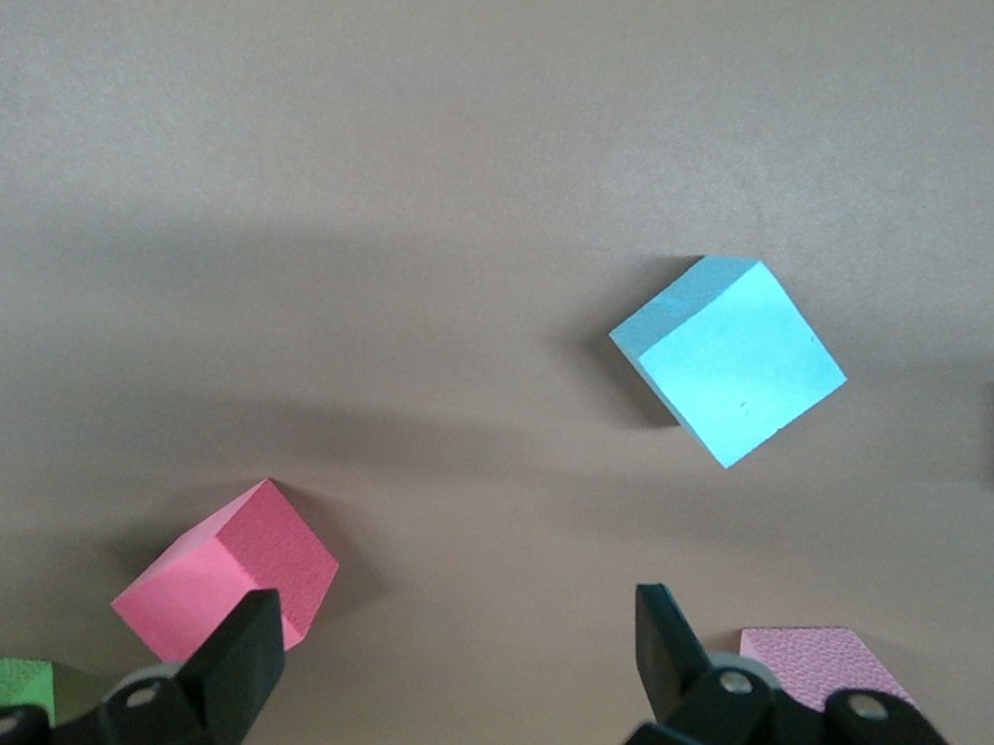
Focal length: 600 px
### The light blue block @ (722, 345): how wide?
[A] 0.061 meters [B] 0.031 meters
[A]

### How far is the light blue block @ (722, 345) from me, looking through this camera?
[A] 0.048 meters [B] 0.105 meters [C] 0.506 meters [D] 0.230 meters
[D]

